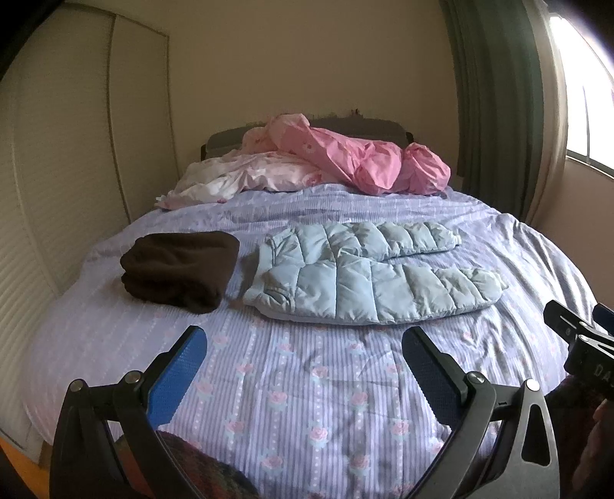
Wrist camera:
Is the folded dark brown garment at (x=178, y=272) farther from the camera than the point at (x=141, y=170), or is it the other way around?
the point at (x=141, y=170)
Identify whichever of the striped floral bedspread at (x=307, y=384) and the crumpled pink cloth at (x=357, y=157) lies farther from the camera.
the crumpled pink cloth
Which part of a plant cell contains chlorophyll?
Chlorophyll is contained in the chloroplasts.
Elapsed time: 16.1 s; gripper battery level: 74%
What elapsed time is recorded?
The recorded elapsed time is 16.1 s.
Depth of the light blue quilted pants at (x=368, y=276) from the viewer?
41.8 centimeters
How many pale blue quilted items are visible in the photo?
There is one pale blue quilted item.
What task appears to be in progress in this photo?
Folding clothes
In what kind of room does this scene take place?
A bedroom
